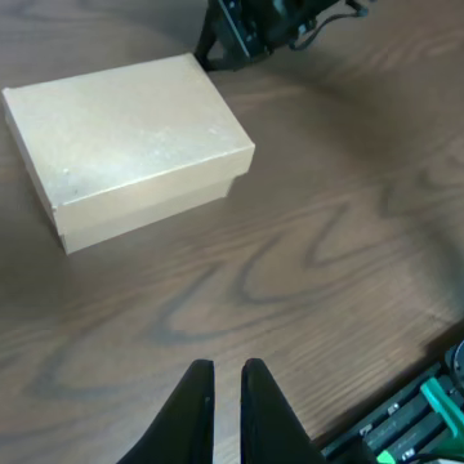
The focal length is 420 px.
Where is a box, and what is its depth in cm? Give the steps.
Location: (135, 143)
Edges: (29, 173), (224, 102)
Apparent size = √((224 - 29)² + (173 - 102)²) = 208 px
Actual size ≈ 19.7 cm
Depth = focal length × actual size / apparent size = 420 × 19.7 / 208 = 39.8 cm
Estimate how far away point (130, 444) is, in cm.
36.6
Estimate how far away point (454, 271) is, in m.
0.533
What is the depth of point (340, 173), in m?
0.560
